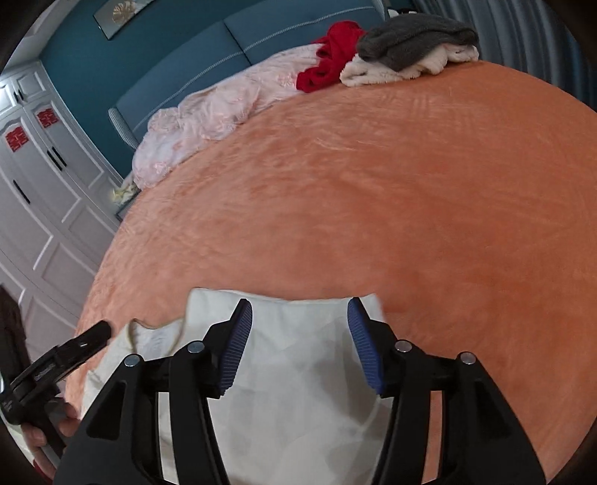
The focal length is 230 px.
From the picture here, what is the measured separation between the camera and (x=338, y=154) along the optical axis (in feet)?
1.106

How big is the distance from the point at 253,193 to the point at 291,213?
0.117 m

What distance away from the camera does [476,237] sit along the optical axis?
15.9 cm

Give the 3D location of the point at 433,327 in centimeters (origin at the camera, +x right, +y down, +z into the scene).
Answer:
(9.6, 6.1, 13.7)

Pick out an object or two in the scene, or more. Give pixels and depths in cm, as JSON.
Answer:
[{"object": "orange cover", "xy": [372, 186], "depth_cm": 25.8}, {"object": "red garment", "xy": [331, 55], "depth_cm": 67.4}, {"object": "pale pink quilt", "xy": [208, 112], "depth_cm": 83.9}]

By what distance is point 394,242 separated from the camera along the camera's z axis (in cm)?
19.8

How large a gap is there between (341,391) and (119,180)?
6.973ft

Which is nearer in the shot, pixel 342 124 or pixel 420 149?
pixel 420 149

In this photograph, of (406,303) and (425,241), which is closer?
(406,303)

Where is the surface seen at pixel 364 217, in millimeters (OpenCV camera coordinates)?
(69, -26, 234)

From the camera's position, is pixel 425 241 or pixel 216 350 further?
pixel 425 241

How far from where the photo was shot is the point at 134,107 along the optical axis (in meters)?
1.010

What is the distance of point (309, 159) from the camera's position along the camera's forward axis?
36.6cm

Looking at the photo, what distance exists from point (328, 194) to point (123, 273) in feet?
1.790

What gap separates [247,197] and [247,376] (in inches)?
11.38

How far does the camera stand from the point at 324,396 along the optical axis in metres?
0.127

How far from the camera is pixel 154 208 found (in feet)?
2.166

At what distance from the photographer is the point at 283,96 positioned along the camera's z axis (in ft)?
2.571
